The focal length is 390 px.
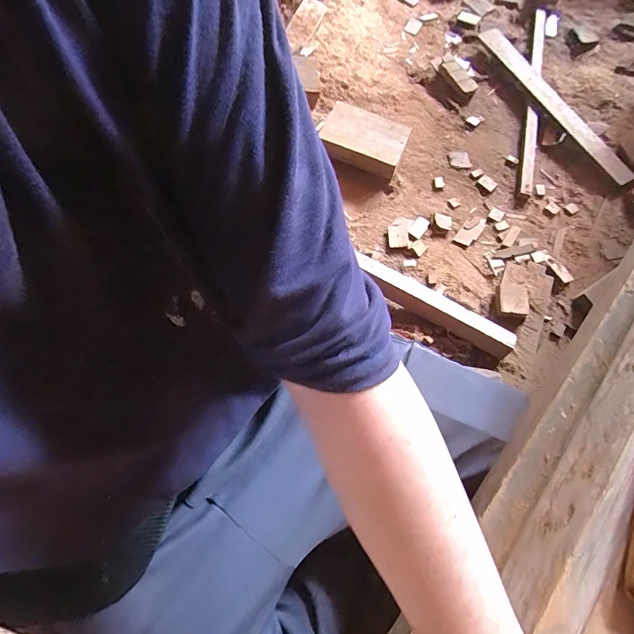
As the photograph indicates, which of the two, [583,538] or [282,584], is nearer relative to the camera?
[583,538]

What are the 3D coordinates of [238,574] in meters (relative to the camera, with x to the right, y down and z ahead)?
(-0.081, 0.272, 0.428)

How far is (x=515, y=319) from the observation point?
66.3 cm

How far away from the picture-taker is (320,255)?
21.3 cm

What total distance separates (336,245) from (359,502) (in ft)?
0.543

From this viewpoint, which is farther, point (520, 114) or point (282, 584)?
point (520, 114)

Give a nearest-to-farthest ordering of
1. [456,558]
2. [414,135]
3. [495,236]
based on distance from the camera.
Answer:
1. [456,558]
2. [495,236]
3. [414,135]

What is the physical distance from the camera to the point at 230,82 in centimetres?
17.2

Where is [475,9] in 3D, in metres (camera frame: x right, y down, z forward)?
(0.413, -0.799, 0.940)

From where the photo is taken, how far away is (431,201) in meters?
0.793

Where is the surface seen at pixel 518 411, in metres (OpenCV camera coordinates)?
(0.235, 0.110, 0.435)

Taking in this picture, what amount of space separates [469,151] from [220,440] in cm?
77.6

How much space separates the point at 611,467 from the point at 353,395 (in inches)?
9.86

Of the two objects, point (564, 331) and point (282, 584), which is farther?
point (564, 331)

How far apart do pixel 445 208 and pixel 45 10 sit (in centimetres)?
75.9

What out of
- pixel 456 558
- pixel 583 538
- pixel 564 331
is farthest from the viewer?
pixel 564 331

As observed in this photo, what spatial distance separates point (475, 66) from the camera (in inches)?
36.35

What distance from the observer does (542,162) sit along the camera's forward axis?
31.21 inches

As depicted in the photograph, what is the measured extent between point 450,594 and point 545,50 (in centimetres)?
116.8

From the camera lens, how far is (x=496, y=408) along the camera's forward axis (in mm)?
445

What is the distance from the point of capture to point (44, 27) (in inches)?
5.52

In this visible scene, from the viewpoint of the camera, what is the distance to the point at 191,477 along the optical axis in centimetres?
38.0

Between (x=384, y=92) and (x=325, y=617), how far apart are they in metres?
0.980
